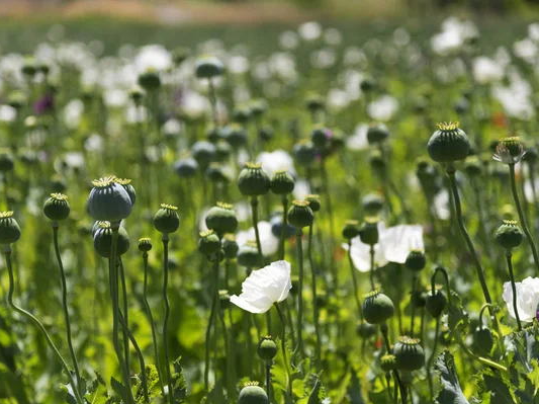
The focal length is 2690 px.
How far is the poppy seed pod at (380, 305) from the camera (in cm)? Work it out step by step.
Opposite edges: (377, 290), (377, 324)
True size ≈ 3.7 cm
Size in the image = 324 - 290 = 34 px
Distance from the camera = focal length * true size / size in the image = 2690 * 3.7 / 34 = 292.7 cm
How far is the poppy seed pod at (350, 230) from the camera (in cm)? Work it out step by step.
Opposite edges: (350, 219), (350, 240)
True size ≈ 2.4 cm
Size in the image = 240 - 219 = 21 px
Distance from the camera = focal length * true size / size in the image = 2690 * 2.4 / 21 = 307.4 cm
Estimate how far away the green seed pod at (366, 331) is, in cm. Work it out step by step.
Opposite edges: (356, 330), (376, 330)
True size ≈ 2.5 cm
Size in the image = 376 - 356 = 20 px
Distance from the camera = focal length * true size / size in the image = 2690 * 2.5 / 20 = 336.2 cm
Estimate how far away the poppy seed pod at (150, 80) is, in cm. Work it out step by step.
Opposite edges: (137, 80), (161, 80)
True size ≈ 3.1 cm
Size in the image = 161 - 137 = 24 px
Distance from the camera = focal length * true size / size in the image = 2690 * 3.1 / 24 = 347.5 cm
